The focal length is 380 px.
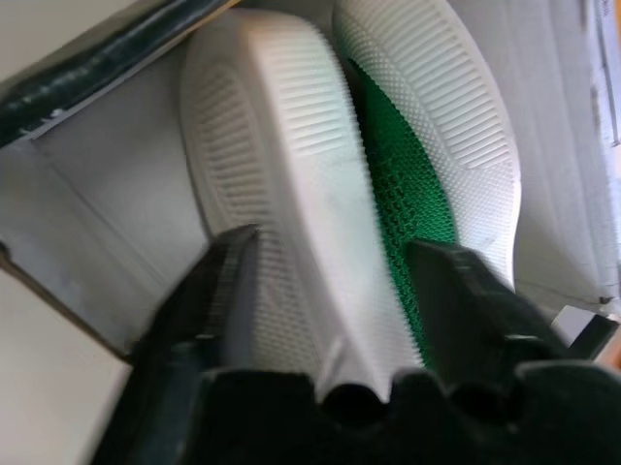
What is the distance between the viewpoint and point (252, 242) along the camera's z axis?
0.10 meters

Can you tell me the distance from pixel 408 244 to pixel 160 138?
0.08 m

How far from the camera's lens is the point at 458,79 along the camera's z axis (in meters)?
0.10

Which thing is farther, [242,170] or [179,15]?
[242,170]

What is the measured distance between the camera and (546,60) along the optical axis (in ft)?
0.34

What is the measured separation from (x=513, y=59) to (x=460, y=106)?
1.11 inches

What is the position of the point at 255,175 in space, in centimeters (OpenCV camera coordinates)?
(-1.2, -1.4, 9.4)

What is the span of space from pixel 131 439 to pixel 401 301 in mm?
73

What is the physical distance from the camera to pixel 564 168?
11.8cm

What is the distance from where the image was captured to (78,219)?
0.346ft

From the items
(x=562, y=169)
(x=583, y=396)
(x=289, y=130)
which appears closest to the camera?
(x=583, y=396)

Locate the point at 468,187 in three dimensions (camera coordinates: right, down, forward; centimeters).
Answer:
(4.5, -1.2, 10.6)

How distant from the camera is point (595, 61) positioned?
99mm

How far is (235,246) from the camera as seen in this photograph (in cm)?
9.3

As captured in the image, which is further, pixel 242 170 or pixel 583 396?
pixel 242 170

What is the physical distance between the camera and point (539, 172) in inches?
4.90

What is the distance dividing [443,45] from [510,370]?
0.252 feet

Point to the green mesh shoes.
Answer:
(320, 193)
